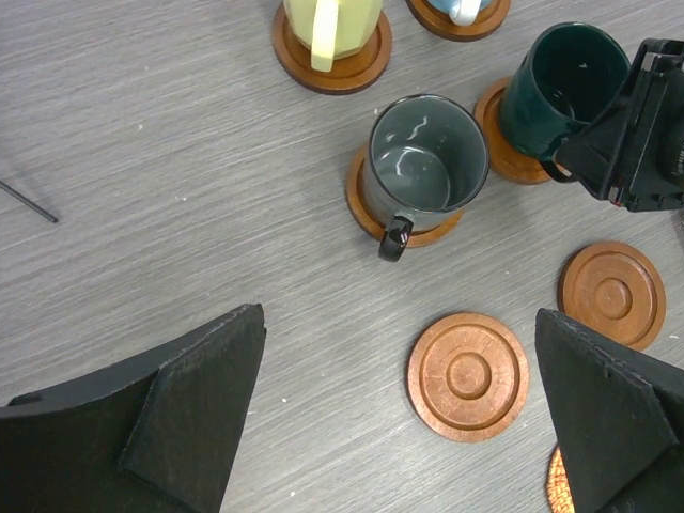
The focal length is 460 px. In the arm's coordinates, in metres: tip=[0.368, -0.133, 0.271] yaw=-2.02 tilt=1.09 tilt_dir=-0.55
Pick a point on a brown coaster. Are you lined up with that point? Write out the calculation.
Brown coaster: pixel (467, 379)
Where the gripper would land if lowered straight down: (347, 342)
Error right in the picture ≈ 0.104 m
Error up in the picture ≈ -0.032 m
Picture right, in the arm's axes = (cos(yaw), sin(yaw)) = (cos(-2.02), sin(-2.02)) = (-0.434, -0.901)
Picture up, in the arm's axes = (-sin(yaw), cos(yaw)) = (0.901, -0.434)
Move = error right × picture right + error up × picture up = 0.104 × (-0.434, -0.901) + (-0.032) × (0.901, -0.434) = (-0.074, -0.080) m
New position = tip + move = (0.368, -0.133) + (-0.074, -0.080) = (0.294, -0.213) m
Length of the move = √((-0.074)² + (-0.080)²) = 0.109 m
Lined up (within 0.02 m)? 0.109 ≥ 0.02, so no
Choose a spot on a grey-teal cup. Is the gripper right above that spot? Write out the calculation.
Grey-teal cup: pixel (426, 159)
Where the gripper would land if lowered straight down: (347, 342)
Error right in the picture ≈ 0.065 m
Error up in the picture ≈ 0.160 m
Picture right, in the arm's axes = (cos(yaw), sin(yaw)) = (cos(-2.02), sin(-2.02)) = (-0.434, -0.901)
Picture up, in the arm's axes = (-sin(yaw), cos(yaw)) = (0.901, -0.434)
Move = error right × picture right + error up × picture up = 0.065 × (-0.434, -0.901) + 0.160 × (0.901, -0.434) = (0.116, -0.128) m
New position = tip + move = (0.368, -0.133) + (0.116, -0.128) = (0.484, -0.261) m
Length of the move = √(0.116² + (-0.128)²) = 0.173 m
Lined up (within 0.02 m)? 0.173 ≥ 0.02, so no
